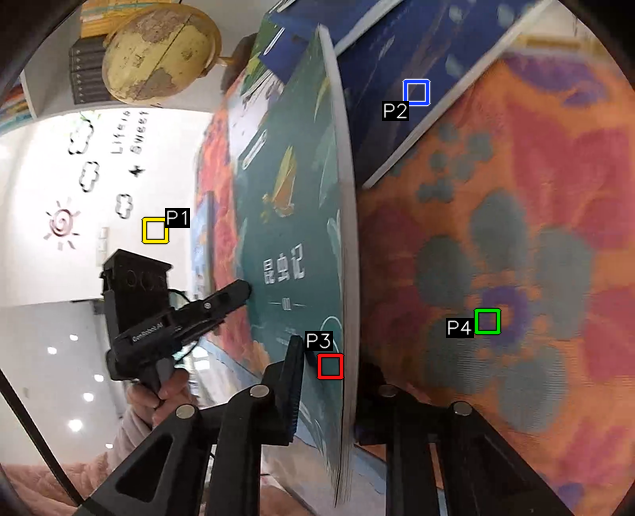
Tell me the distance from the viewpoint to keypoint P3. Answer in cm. 10 cm
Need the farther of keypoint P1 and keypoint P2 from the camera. keypoint P1
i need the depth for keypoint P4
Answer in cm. 7 cm
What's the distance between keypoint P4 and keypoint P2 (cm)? 9 cm
